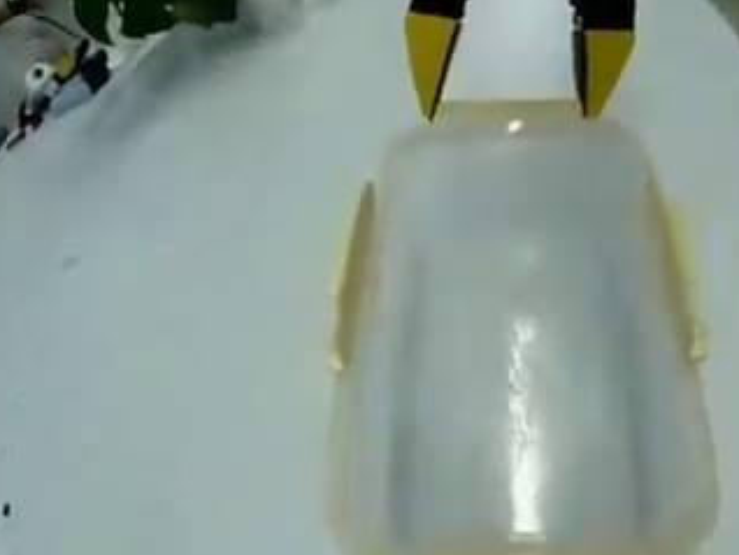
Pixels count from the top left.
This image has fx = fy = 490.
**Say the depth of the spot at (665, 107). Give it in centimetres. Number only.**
29.3

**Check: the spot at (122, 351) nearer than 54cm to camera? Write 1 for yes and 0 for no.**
1

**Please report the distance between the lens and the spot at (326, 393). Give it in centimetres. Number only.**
23.5

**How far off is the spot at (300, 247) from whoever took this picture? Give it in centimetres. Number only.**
29.7

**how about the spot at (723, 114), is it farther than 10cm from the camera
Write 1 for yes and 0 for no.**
1

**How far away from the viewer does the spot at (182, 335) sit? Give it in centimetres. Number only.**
28.8

